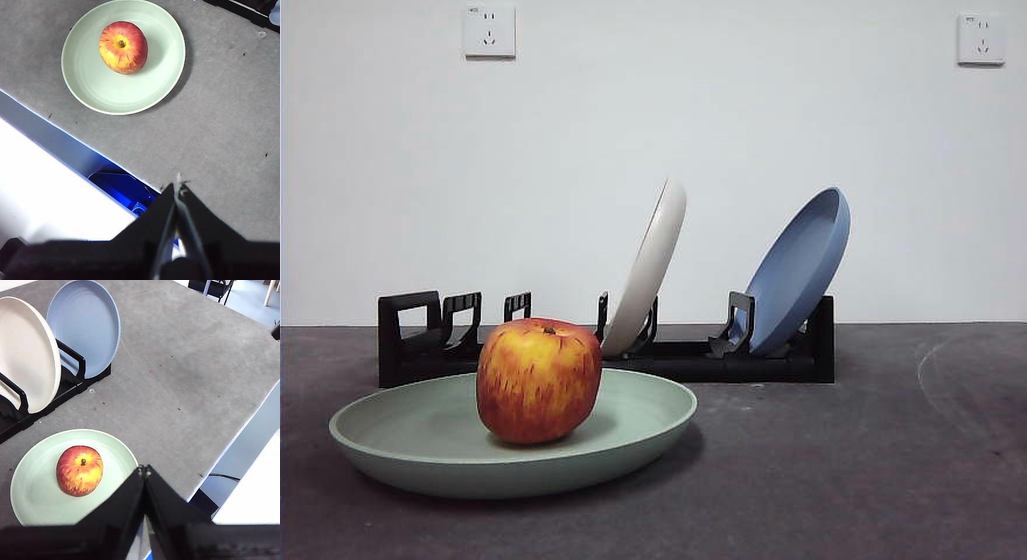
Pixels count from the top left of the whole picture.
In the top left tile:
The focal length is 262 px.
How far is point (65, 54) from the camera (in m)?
0.422
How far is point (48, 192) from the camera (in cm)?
39.5
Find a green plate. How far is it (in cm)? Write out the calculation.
Pixel: (156, 76)
Endpoints: (61, 57), (185, 57)
Size in pixels = 185 - 61 = 124 px
Actual size ≈ 19.6 cm
Depth = focal length × actual size / size in pixels = 262 × 19.6 / 124 = 41.4 cm
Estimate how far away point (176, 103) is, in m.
0.418
